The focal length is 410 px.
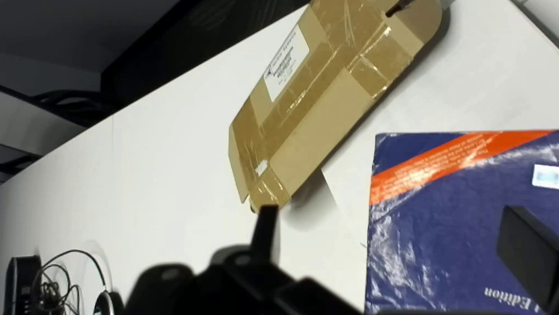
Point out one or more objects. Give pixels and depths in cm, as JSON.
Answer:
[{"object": "blue cover", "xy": [452, 228], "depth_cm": 29.0}]

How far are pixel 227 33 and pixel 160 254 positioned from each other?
1684 mm

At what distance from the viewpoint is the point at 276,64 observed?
1.551 feet

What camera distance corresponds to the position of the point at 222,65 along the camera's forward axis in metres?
0.657

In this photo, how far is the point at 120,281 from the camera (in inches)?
36.32

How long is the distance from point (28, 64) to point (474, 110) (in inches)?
138.19

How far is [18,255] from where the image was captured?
1.933 metres

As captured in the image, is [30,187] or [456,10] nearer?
[456,10]

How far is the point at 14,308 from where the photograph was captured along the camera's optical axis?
1.492m

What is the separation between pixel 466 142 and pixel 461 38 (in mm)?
88

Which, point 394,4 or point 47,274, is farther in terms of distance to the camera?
point 47,274

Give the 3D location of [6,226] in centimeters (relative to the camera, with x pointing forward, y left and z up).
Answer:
(225.5, 143.3, -36.9)

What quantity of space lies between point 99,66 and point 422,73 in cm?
343.0

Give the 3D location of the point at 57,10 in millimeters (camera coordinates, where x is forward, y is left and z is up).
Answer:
(2623, 1337, 885)

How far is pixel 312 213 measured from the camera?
0.469 metres

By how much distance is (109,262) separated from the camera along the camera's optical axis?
990 mm

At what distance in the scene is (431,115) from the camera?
0.321m

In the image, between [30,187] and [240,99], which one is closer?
[240,99]
